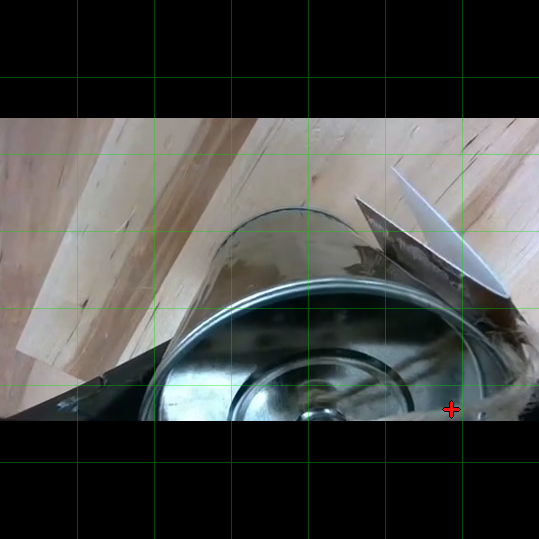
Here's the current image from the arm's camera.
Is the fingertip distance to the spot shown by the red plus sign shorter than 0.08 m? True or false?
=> true
